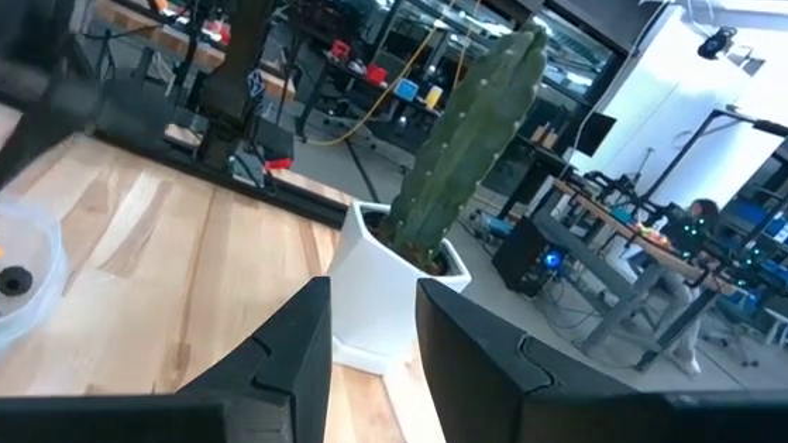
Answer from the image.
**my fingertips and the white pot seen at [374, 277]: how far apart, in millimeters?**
333 mm.

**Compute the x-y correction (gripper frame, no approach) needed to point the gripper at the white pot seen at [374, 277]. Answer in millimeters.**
Right 20 mm, down 151 mm.

